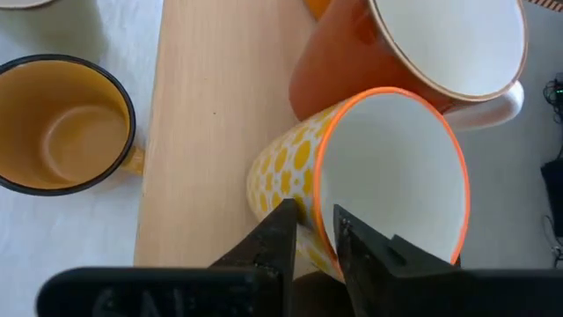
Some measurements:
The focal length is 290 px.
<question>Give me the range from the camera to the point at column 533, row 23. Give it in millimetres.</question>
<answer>approximately 1998 mm</answer>
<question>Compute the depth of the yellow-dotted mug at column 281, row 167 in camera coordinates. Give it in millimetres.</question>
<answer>approximately 121 mm</answer>
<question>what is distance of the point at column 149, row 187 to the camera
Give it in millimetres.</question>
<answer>approximately 182 mm</answer>
